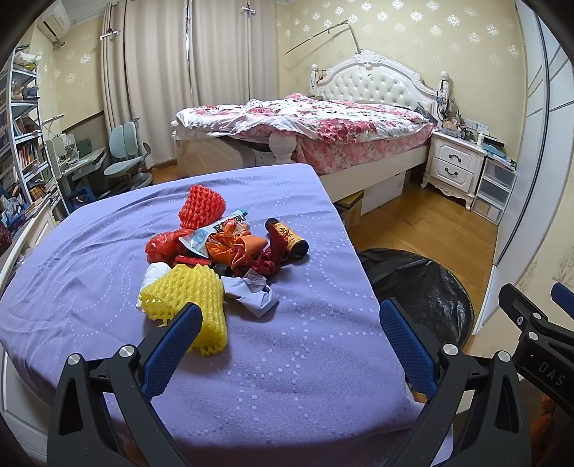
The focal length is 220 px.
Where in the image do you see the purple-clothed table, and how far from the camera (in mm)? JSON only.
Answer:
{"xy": [294, 361], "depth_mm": 157}

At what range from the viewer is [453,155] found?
4.623 feet

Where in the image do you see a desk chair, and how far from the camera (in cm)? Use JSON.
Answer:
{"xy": [125, 156], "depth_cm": 187.7}

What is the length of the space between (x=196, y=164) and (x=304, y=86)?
228.9 cm

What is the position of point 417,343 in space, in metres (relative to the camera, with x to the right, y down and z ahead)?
(0.053, 0.044, 0.071)

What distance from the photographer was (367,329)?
0.17 m

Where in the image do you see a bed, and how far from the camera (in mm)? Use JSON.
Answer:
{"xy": [316, 131], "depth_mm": 782}

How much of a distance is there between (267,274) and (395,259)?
0.33 metres

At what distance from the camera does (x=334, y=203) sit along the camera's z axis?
1.14 meters

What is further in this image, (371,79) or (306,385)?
(371,79)

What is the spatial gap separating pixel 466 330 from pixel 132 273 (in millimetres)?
532

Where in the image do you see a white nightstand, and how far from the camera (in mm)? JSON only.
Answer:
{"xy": [455, 165], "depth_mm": 1435}

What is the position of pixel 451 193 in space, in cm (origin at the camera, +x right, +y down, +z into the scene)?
(145.3, -37.2, 157.5)

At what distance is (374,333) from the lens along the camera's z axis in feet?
0.55

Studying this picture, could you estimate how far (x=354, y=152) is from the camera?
98.5 centimetres

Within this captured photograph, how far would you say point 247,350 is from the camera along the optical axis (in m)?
0.17

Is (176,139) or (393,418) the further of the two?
(176,139)

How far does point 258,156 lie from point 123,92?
7.642 ft

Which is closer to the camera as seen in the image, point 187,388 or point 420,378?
point 420,378

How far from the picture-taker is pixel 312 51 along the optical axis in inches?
96.10

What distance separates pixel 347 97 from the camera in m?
2.33
